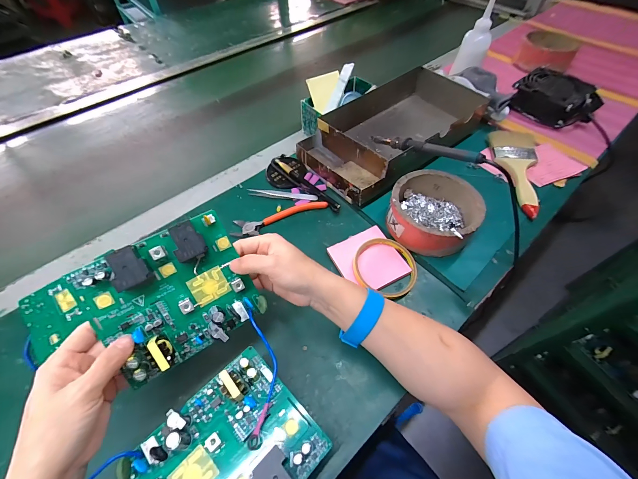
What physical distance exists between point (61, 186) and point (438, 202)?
2.070 ft

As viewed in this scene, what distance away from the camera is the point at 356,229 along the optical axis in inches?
16.73

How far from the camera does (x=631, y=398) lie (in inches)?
19.51

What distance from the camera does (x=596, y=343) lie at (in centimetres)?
53.5

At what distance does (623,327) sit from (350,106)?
0.57 m

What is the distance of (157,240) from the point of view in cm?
25.8

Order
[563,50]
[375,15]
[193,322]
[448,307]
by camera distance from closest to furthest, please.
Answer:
[193,322], [448,307], [563,50], [375,15]

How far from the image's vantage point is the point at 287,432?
0.24m

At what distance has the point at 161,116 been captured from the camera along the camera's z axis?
625 millimetres

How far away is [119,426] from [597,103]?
0.88 m

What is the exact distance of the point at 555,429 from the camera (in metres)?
0.22

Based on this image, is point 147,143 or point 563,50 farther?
point 563,50

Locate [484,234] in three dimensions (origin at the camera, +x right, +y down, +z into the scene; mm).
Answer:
(246, -8, 418)

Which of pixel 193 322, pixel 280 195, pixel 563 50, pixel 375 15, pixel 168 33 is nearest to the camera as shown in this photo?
pixel 193 322

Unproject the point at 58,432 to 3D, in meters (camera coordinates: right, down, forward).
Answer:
(-0.172, 0.127, 0.185)

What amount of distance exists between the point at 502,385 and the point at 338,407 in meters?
0.16

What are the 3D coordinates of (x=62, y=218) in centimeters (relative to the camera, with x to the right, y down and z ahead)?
(-41.0, -3.3, 45.1)

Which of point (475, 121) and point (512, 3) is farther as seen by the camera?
point (512, 3)

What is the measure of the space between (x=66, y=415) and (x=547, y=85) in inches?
32.97

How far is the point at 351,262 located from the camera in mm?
378

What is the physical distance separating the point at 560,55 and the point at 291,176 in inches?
26.97

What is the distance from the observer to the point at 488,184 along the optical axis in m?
0.48

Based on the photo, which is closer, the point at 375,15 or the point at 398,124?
the point at 398,124
